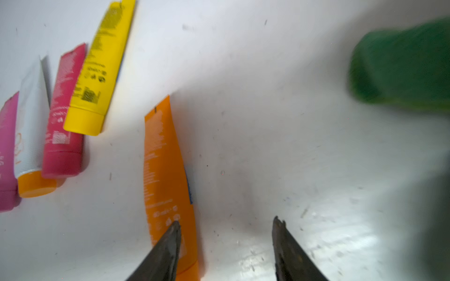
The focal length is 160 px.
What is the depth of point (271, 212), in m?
0.120
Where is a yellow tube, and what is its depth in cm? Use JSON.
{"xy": [96, 83], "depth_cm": 15.9}
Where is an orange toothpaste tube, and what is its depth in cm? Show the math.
Pixel: (167, 197)
Edges: (144, 194), (188, 187)
Size in pixels = √((188 − 144)² + (194 − 187)²) = 45 px
Actual size ≈ 3.4 cm
Distance = focal length × actual size / size in pixels = 160 × 3.4 / 45 = 12.1 cm
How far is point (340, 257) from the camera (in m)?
0.105
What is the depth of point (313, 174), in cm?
11.3
